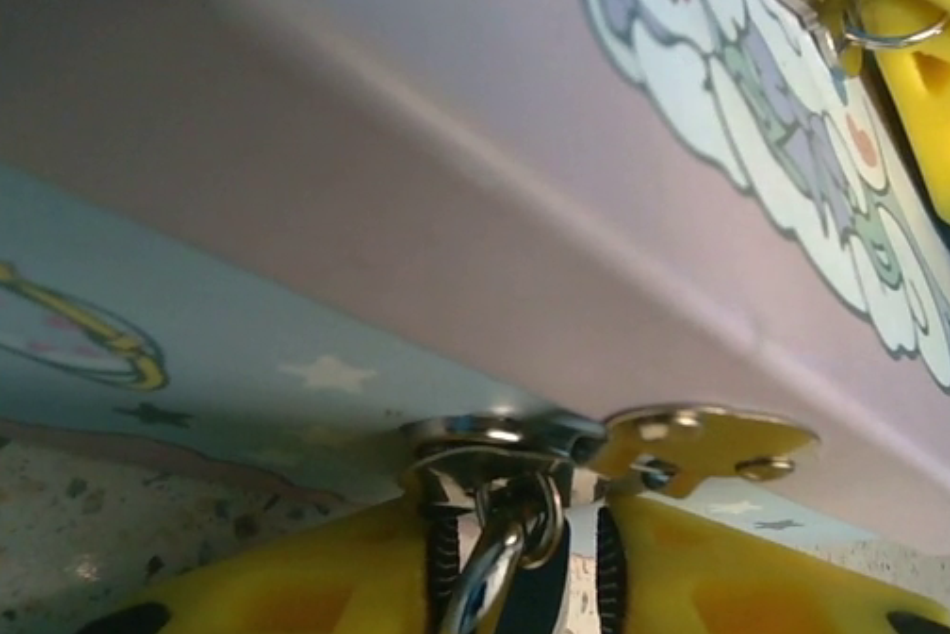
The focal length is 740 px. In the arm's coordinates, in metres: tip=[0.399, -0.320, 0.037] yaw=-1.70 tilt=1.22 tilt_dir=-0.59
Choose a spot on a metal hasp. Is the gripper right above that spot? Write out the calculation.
Metal hasp: at (696, 444)
Spot straight below the gripper: (524, 533)
Offset right in the image ≈ -0.014 m (measured in the arm's xy plane; from this camera angle, the point appears right of the landing spot)
Offset up in the image ≈ 0.002 m
Image right, in the arm's axes = (cos(yaw), sin(yaw)) = (cos(-1.70), sin(-1.70)) = (-0.129, -0.992)
Image up, in the arm's axes = (-sin(yaw), cos(yaw)) = (0.992, -0.129)
Move = offset right * image right + offset up * image up = -0.014 * (-0.129, -0.992) + 0.002 * (0.992, -0.129) = (0.004, 0.014) m
Target = tip + move = (0.399, -0.320) + (0.004, 0.014) = (0.403, -0.306) m
Distance to move = sqrt(0.004^2 + 0.014^2) = 0.015 m
Lined up (within 0.02 m)? 0.015 < 0.02, so yes
